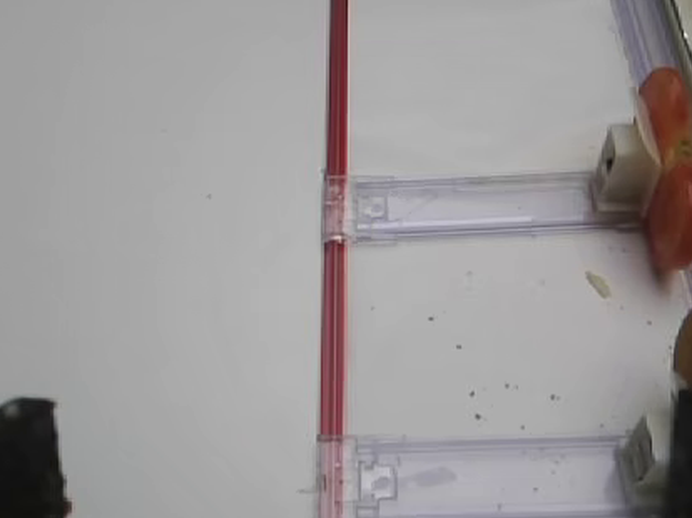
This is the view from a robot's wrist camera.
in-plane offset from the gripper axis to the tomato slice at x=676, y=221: Right 5.0 in / down 1.3 in
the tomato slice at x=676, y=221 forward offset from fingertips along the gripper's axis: 8.1 in
